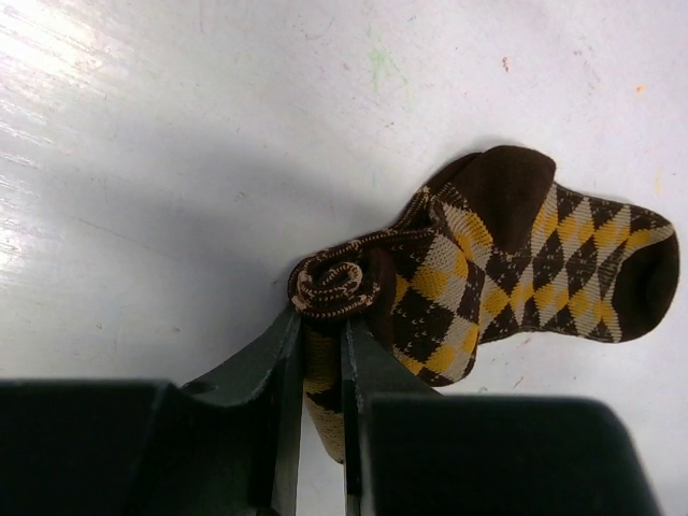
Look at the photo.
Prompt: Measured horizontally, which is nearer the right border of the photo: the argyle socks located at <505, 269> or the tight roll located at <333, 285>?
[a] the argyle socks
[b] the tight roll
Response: a

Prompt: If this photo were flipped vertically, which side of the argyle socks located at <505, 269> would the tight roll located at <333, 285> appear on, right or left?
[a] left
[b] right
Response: a

